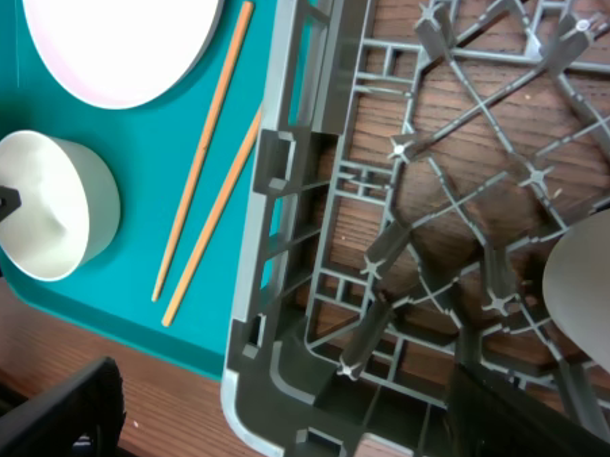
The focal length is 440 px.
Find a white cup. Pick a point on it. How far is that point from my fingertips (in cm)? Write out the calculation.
Where the fingertips would meet: at (283, 382), depth ≈ 9.5 cm
White cup: at (58, 230), depth ≈ 39.1 cm
Ahead = object depth - fingertip depth = 39.1 - 9.5 = 29.6 cm
Right of the fingertips ≈ -20.1 cm
Down from the fingertips ≈ -2.7 cm
Distance = sqrt(ahead^2 + right^2 + down^2) = sqrt(29.6^2 + (-20.1)^2 + (-2.7)^2) = 35.9 cm
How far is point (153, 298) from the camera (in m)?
0.366
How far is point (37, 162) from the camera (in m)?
0.372
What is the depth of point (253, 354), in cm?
23.9
